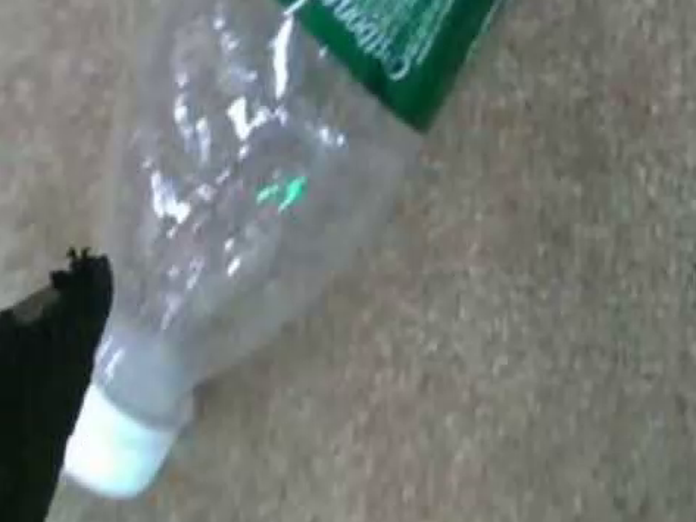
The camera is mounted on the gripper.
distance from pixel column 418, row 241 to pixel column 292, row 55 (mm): 50
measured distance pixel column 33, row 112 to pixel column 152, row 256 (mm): 64
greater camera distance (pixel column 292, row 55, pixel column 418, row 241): pixel column 418, row 241
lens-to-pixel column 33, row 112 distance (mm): 194
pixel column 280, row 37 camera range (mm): 139
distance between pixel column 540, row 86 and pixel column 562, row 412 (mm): 57
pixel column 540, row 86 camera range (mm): 166
